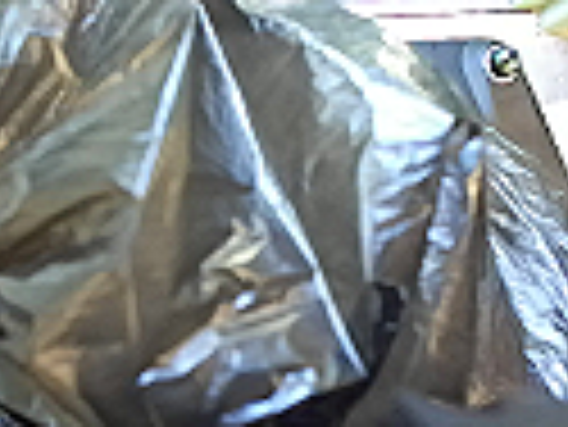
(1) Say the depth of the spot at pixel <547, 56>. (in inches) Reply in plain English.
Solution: Along the camera's viewing axis, the spot at pixel <547, 56> is 39.1 in out.
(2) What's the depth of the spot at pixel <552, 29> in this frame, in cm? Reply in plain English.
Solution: The distance between the lens and the spot at pixel <552, 29> is 99.1 cm.
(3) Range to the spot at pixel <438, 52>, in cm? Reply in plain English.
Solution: The spot at pixel <438, 52> is at a depth of 59.3 cm.
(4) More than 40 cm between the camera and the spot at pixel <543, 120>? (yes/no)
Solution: Yes.
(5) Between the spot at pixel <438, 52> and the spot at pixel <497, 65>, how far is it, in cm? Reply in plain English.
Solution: The Euclidean distance from the spot at pixel <497, 65> to the spot at pixel <438, 52> measures 8.6 cm.
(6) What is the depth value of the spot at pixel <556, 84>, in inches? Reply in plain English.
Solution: From where the picture was taken, the spot at pixel <556, 84> is about 38.9 in away.
